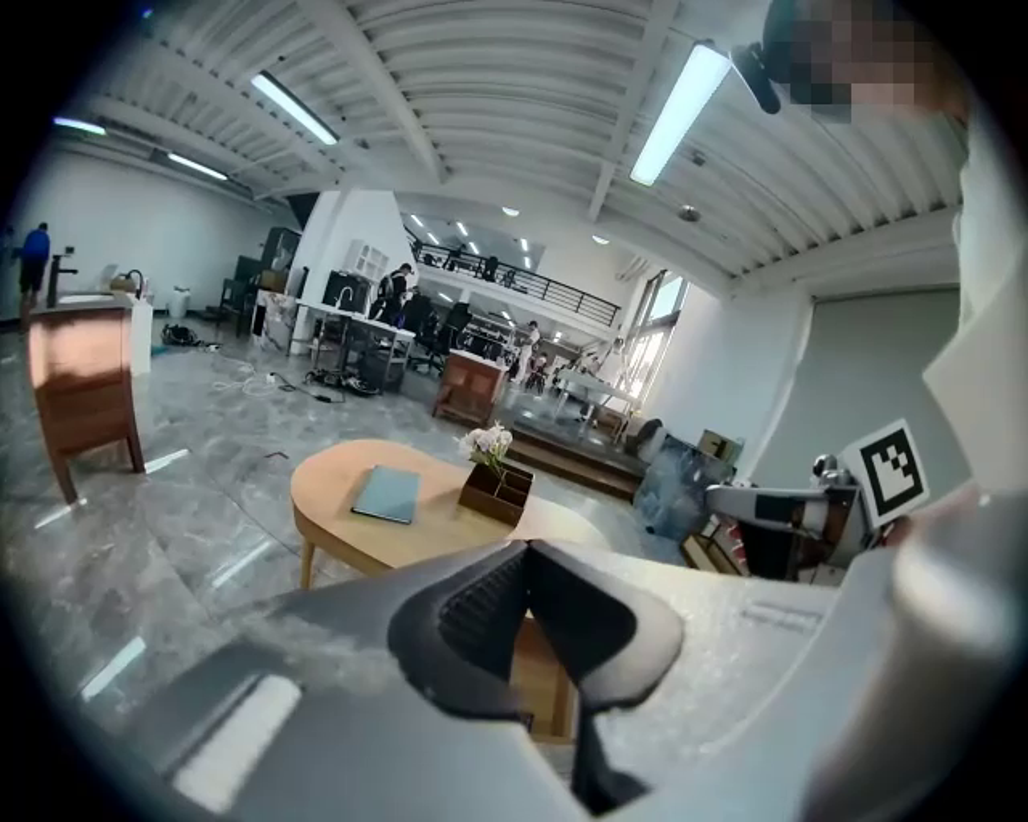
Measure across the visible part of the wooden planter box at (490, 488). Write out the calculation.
Physical size: about 19.2 cm
Endpoints: (466, 480), (526, 500)
Size in the image = sqrt((526 - 466)^2 + (500 - 480)^2) = 63 px
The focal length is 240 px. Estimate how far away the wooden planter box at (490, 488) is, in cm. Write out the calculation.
Distance from the camera = focal length * physical size / size in the image = 240 * 19.2 / 63 = 73.1 cm
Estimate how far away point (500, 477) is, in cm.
72.2
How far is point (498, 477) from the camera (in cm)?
72.2
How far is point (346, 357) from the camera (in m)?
2.57
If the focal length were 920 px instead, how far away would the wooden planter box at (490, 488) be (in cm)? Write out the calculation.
Distance from the camera = focal length * physical size / size in the image = 920 * 19.2 / 63 = 280.4 cm
